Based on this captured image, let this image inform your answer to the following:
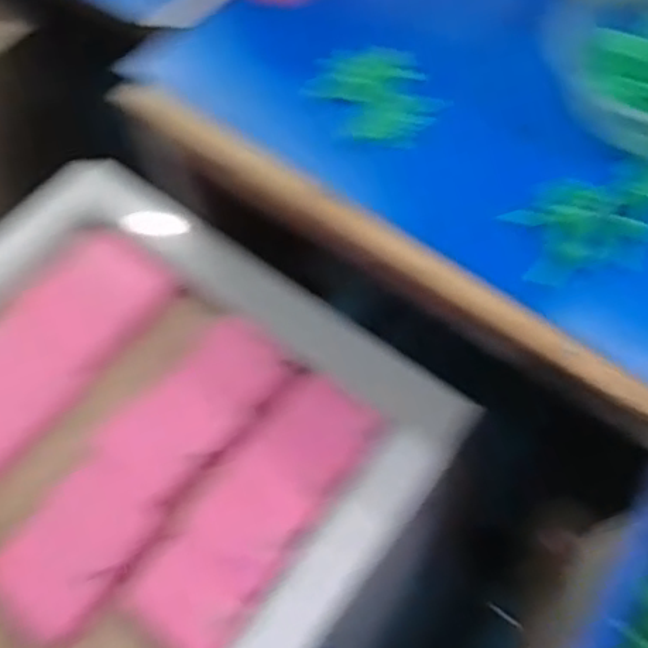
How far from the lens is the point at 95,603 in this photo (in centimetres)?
54.6

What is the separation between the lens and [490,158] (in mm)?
452

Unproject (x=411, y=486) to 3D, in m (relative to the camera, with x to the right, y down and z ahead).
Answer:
(0.056, 0.097, 0.530)

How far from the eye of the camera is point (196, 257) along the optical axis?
665 mm

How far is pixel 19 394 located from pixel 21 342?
0.138 feet

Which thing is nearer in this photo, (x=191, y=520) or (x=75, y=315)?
(x=191, y=520)

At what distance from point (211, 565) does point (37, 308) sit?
25.8 centimetres

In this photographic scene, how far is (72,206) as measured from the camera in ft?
2.277

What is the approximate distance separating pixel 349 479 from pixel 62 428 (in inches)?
8.69

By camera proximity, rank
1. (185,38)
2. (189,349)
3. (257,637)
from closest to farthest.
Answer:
(257,637) < (185,38) < (189,349)

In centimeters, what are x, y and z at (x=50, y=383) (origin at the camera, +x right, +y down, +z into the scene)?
(-20.6, 3.9, 64.9)

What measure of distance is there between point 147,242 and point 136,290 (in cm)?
4.1

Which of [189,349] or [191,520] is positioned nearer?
[191,520]

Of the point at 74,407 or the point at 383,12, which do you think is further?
the point at 74,407

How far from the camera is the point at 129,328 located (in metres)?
0.657

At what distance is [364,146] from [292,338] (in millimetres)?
175

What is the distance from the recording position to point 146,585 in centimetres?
54.6

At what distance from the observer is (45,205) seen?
69.9 centimetres

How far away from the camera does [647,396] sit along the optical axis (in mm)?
390

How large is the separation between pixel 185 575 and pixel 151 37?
1.183 feet

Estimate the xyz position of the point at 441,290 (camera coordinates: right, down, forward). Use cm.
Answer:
(6.2, -1.9, 42.5)

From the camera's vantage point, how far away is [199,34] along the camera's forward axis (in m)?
0.563

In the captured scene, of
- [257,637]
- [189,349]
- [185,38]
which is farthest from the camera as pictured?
[189,349]
